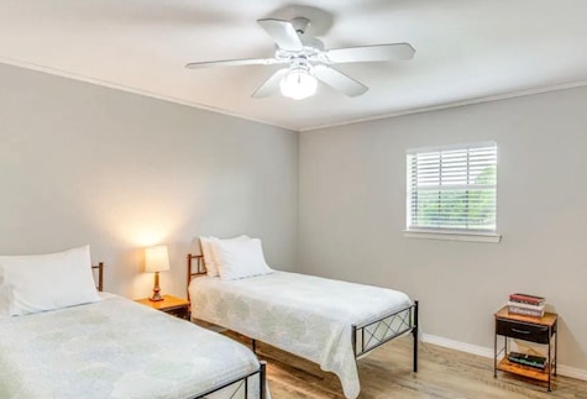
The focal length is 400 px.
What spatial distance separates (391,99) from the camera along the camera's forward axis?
12.9 ft

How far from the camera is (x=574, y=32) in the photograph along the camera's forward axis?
8.05 feet

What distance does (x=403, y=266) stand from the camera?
445cm

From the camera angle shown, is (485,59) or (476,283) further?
(476,283)

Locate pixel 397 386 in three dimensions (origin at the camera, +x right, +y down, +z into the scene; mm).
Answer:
(831, 1500, 3201)

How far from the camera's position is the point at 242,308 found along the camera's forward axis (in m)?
3.39

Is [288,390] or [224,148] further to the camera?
[224,148]

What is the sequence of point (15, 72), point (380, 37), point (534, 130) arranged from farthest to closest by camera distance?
point (534, 130) → point (15, 72) → point (380, 37)

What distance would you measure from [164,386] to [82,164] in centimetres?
237

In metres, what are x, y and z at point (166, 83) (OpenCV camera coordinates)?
(-1.12, -1.02, 3.48)

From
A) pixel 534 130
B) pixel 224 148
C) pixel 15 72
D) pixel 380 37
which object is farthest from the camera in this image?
pixel 224 148

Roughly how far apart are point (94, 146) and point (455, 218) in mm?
3547

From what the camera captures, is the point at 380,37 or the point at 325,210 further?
the point at 325,210

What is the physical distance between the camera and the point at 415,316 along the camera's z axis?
11.2 feet

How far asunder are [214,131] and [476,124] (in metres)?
2.71

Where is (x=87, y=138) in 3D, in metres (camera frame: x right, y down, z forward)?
(-1.79, -0.52, 3.39)

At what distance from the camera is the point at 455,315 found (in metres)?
4.09

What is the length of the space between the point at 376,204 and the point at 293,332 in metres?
2.16

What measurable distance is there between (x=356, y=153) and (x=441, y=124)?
1.06 meters

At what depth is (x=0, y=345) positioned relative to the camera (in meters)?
2.01

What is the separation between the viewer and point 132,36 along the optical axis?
2.51 m

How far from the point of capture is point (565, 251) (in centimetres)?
351

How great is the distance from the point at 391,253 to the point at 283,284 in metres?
1.48
